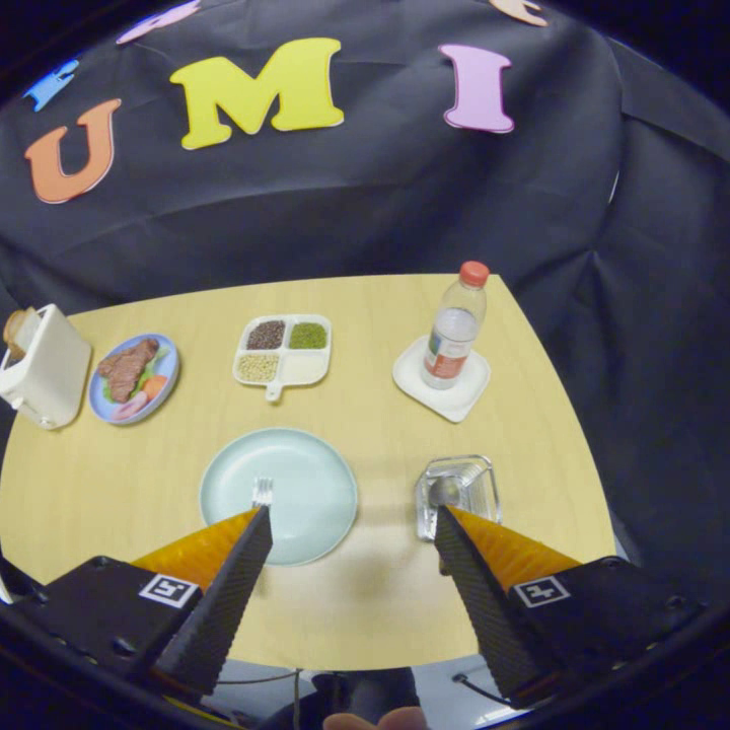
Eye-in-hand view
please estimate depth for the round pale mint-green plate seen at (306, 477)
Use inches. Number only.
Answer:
14.9
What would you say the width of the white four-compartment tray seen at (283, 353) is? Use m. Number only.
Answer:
0.155
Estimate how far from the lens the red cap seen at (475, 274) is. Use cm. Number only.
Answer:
31.7
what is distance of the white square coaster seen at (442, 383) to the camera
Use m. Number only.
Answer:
0.466
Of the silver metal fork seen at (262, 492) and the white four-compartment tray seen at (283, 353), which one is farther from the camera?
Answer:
white four-compartment tray
